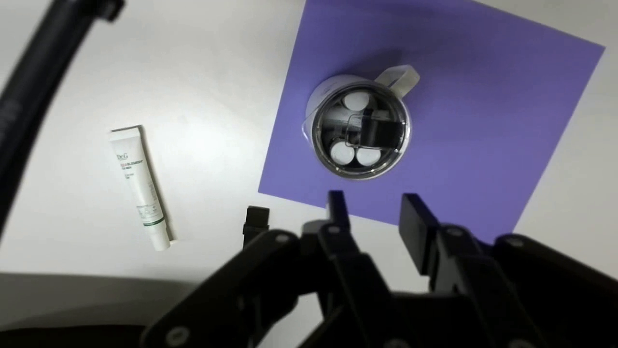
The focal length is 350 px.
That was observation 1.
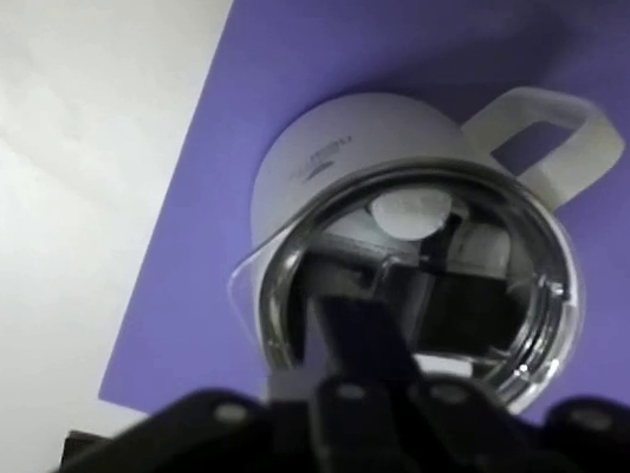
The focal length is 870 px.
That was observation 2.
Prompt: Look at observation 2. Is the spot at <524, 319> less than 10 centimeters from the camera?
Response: no

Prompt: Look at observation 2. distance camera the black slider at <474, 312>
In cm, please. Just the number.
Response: 24.3

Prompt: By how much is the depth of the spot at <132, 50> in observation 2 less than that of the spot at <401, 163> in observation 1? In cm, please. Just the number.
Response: 11.4

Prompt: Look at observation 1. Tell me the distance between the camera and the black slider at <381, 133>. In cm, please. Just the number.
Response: 30.7

